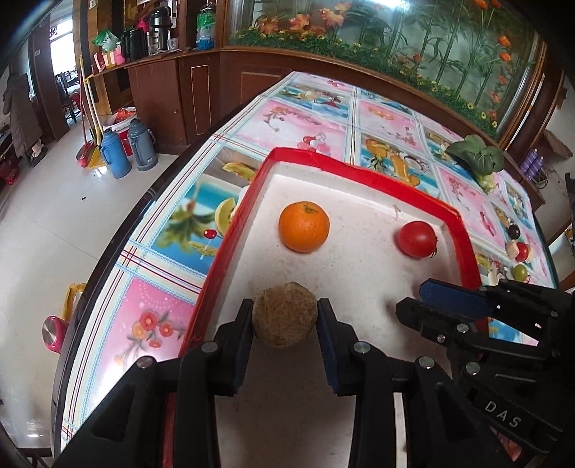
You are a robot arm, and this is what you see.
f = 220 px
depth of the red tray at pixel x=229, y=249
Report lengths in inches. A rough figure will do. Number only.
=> 5
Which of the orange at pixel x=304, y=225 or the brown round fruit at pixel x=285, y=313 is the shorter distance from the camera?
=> brown round fruit
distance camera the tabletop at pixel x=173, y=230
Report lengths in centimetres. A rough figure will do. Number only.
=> 14
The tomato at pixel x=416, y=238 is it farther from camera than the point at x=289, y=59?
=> no
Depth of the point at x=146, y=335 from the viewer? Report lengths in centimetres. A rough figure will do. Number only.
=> 11
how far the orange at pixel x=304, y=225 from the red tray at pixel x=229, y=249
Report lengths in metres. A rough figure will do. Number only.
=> 0.05
